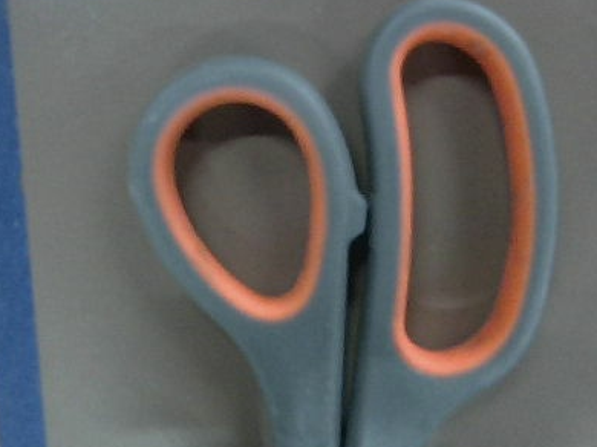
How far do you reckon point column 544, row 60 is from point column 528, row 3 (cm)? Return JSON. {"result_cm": 1.1}
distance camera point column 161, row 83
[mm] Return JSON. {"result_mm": 137}
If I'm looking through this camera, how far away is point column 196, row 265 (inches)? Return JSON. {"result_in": 5.2}
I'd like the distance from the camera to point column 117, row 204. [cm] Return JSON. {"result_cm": 14.0}
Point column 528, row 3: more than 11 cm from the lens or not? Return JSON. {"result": true}
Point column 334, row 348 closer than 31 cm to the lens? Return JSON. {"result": true}
